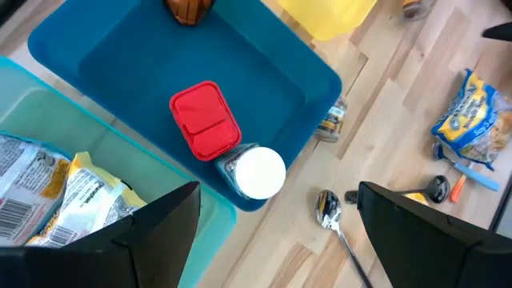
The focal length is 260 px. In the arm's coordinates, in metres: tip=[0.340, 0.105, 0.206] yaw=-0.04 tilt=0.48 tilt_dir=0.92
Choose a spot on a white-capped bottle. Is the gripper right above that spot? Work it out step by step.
White-capped bottle: pixel (255, 171)
Spot straight below the gripper: (231, 174)
Gap right in the image ~ 0.019 m
Gap up in the image ~ 0.002 m
Image right, in the arm's axes = (cos(yaw), sin(yaw)) = (cos(-0.04), sin(-0.04)) = (0.999, -0.040)
Image up, in the arm's axes = (-sin(yaw), cos(yaw)) = (0.040, 0.999)
Move = gap right * image right + gap up * image up = 0.019 * (0.999, -0.040) + 0.002 * (0.040, 0.999) = (0.019, 0.001) m
Goal = tip + move = (0.340, 0.105) + (0.019, 0.001) = (0.359, 0.106) m
Length of the move = sqrt(0.019**2 + 0.001**2) = 0.019 m
Lined up (within 0.02 m)? 0.019 < 0.02, so yes
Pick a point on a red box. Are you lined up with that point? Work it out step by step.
Red box: pixel (205, 120)
Spot straight below the gripper: (231, 174)
Gap right in the image ~ -0.022 m
Gap up in the image ~ 0.047 m
Image right, in the arm's axes = (cos(yaw), sin(yaw)) = (cos(-0.04), sin(-0.04)) = (0.999, -0.040)
Image up, in the arm's axes = (-sin(yaw), cos(yaw)) = (0.040, 0.999)
Move = gap right * image right + gap up * image up = -0.022 * (0.999, -0.040) + 0.047 * (0.040, 0.999) = (-0.020, 0.048) m
Goal = tip + move = (0.340, 0.105) + (-0.020, 0.048) = (0.320, 0.153) m
Length of the move = sqrt((-0.020)**2 + 0.048**2) = 0.052 m
Lined up (within 0.02 m)? 0.052 >= 0.02, so no
